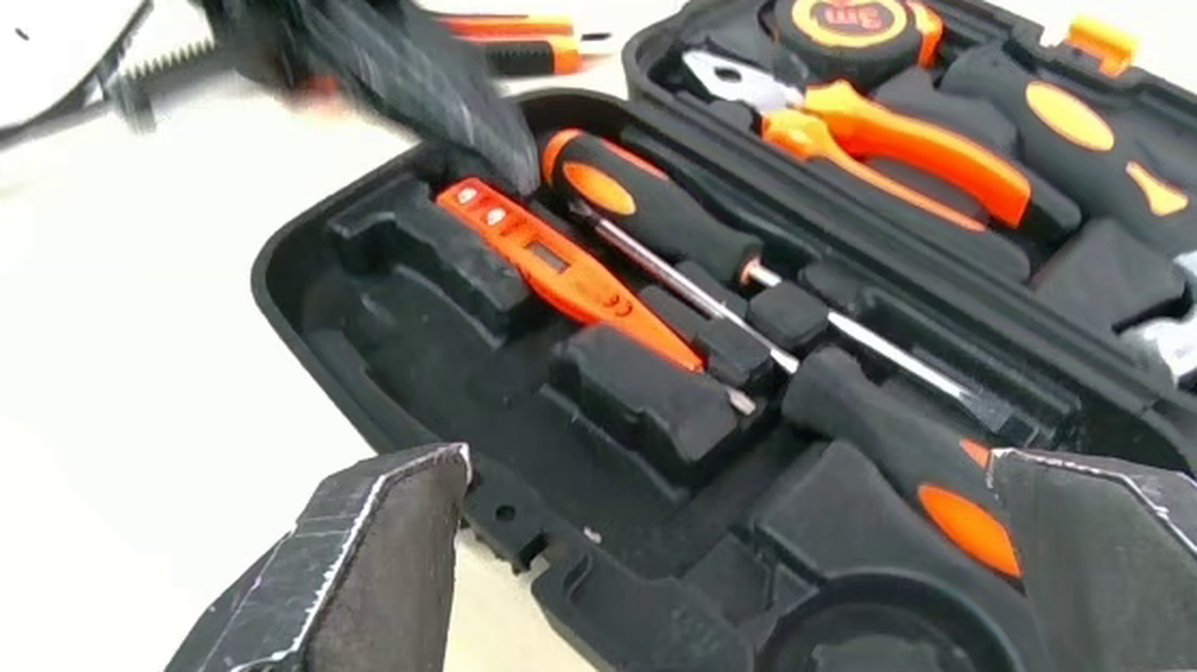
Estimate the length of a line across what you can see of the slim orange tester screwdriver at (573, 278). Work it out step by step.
Actual span ≈ 1.9 cm
Opposite edges: (553, 306), (590, 257)
Span in pixels = √((590 − 553)² + (306 − 257)²) = 61 px
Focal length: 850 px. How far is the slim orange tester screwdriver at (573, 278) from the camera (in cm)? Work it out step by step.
Distance = focal length × actual span ÷ span in pixels = 850 × 1.9 ÷ 61 = 26.5 cm
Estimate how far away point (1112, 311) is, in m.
0.245
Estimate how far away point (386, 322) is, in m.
0.256
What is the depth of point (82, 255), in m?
0.266
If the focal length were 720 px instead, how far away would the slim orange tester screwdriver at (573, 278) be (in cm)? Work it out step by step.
Distance = focal length × actual span ÷ span in pixels = 720 × 1.9 ÷ 61 = 22.4 cm
